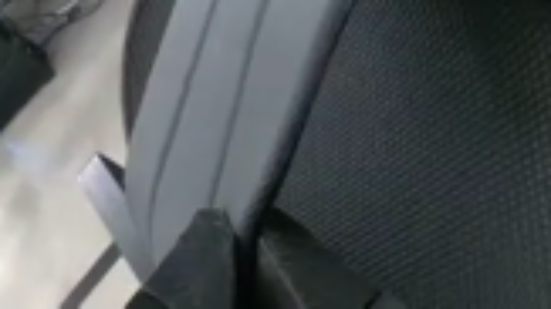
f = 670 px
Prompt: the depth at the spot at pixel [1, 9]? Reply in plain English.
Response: The spot at pixel [1, 9] sits about 265cm away.

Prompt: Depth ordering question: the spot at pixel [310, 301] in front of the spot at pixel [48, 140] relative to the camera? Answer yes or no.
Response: yes

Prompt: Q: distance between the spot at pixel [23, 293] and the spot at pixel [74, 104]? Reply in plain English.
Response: roughly 74cm

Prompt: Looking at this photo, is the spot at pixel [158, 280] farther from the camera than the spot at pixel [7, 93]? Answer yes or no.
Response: no

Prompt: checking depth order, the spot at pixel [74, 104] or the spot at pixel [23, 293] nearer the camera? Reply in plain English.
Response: The nearer one is the spot at pixel [23, 293].

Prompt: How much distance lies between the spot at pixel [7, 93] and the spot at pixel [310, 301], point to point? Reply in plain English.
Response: Roughly 275cm.

